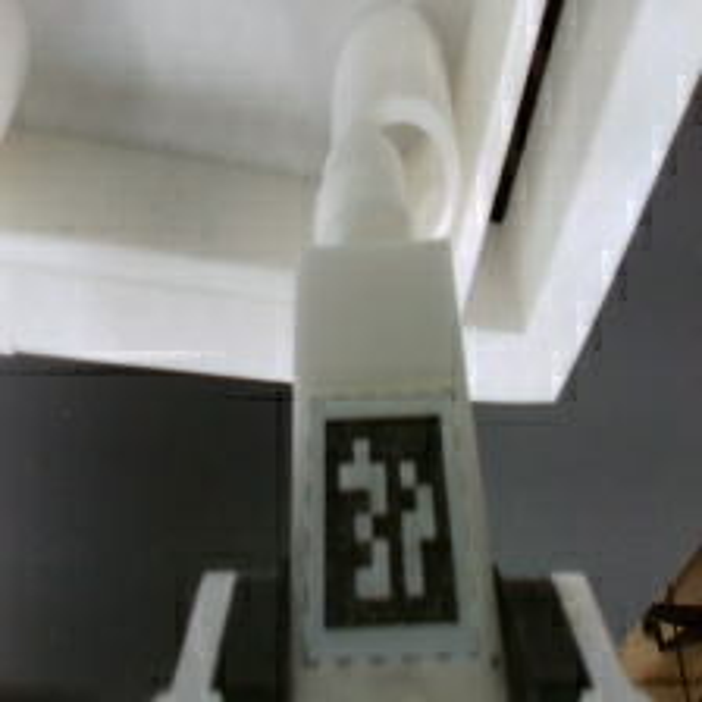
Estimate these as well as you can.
The range from the camera to the spot at 537,293 is 0.15 m.
The range from the camera to the spot at 89,640 is 0.30 m.
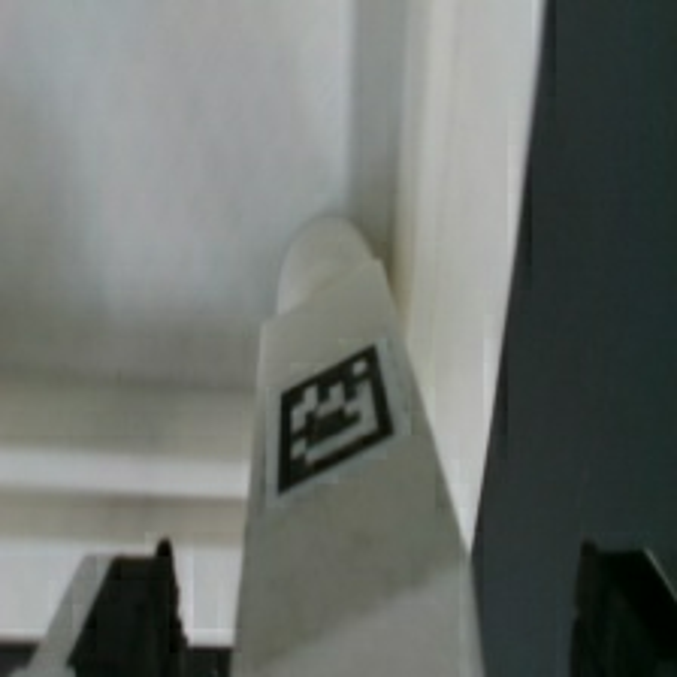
The range from the camera to the spot at 593,406 is 0.18 m.
The range from the camera to the spot at 86,439 is 0.14 m.
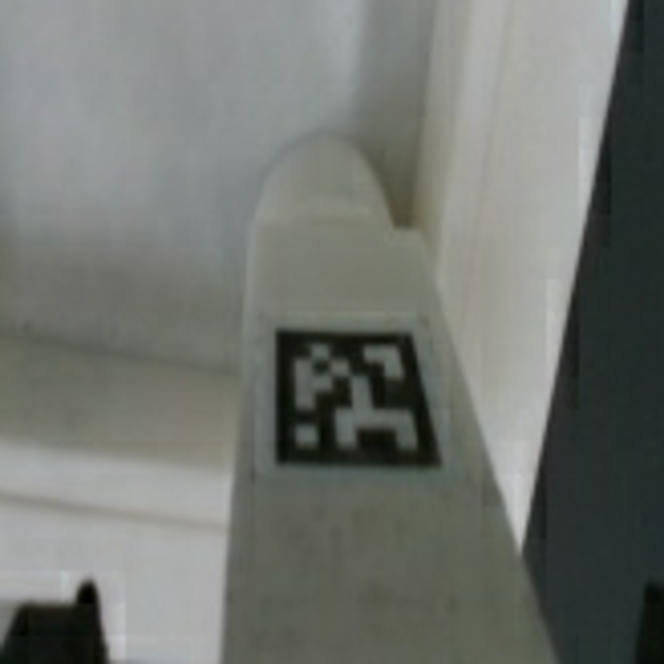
The range from the camera to the spot at 155,123 is 0.14 m.
The range from the camera to the spot at 228,240 is 0.14 m.
